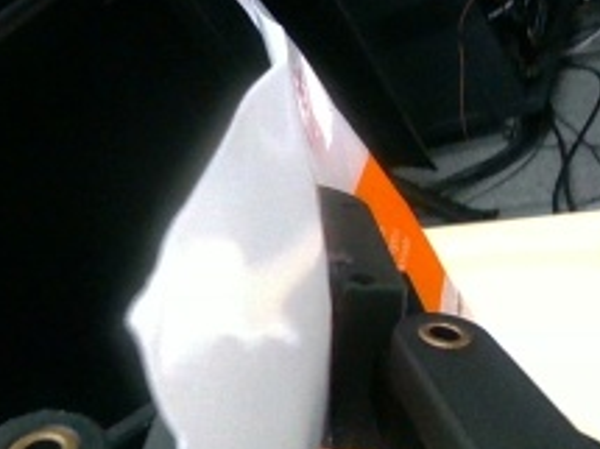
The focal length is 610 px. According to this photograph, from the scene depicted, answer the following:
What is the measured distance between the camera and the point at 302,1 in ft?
4.91

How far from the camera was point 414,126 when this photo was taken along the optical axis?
1706 mm

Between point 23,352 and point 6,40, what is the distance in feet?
1.78

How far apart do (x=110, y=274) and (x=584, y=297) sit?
3.004ft

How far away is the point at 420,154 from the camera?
1.68m

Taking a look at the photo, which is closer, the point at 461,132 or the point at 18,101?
the point at 18,101

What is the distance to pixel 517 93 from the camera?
159.8cm

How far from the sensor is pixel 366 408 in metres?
0.08

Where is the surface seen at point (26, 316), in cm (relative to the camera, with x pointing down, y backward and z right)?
(15.7, -99.8, -46.6)

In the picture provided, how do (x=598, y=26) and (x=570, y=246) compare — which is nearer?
(x=570, y=246)

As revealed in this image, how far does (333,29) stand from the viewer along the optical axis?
1523 mm

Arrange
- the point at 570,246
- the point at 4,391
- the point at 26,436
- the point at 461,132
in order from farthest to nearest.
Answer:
the point at 461,132 > the point at 4,391 > the point at 570,246 > the point at 26,436

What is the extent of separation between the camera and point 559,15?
72.04 inches

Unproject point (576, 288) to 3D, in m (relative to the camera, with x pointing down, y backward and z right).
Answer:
(0.039, -0.382, 0.165)

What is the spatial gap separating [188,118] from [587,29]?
134.4 centimetres

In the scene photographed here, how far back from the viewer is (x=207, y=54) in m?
1.34

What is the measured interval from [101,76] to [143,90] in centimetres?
9.9

